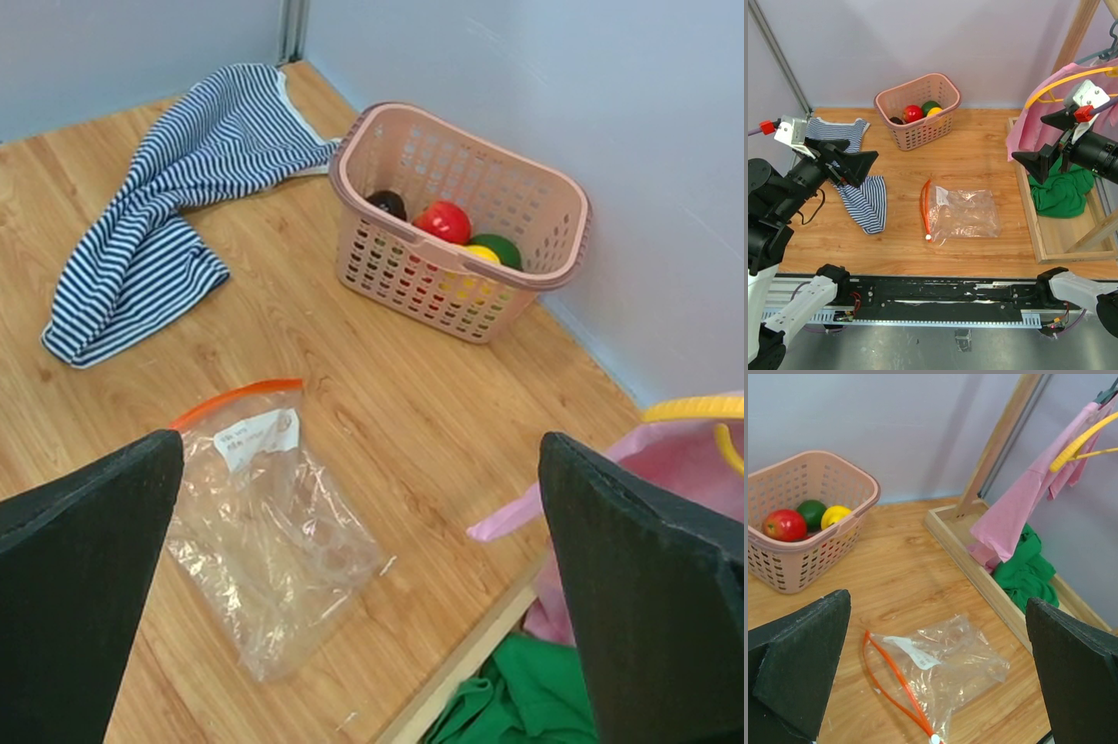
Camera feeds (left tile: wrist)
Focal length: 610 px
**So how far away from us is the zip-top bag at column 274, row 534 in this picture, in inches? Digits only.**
23.8

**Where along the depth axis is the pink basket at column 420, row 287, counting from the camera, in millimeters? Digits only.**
724

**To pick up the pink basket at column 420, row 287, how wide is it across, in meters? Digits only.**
0.281

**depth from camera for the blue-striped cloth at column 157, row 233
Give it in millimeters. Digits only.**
725

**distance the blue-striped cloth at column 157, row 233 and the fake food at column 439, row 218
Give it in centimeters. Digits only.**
35.2

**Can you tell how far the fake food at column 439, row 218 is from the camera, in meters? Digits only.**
0.785

